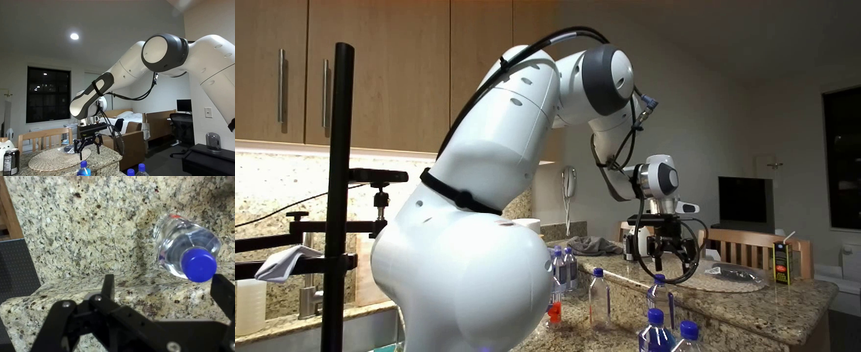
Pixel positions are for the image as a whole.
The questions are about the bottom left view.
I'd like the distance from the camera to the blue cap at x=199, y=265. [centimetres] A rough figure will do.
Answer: 16 centimetres
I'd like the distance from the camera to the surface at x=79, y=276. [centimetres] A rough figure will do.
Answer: 39 centimetres
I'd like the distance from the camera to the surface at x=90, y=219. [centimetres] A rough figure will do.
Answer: 34 centimetres
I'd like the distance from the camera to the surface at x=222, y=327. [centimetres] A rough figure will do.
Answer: 9 centimetres
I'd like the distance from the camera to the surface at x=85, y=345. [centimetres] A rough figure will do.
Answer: 30 centimetres
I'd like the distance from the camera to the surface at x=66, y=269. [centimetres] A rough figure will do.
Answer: 39 centimetres
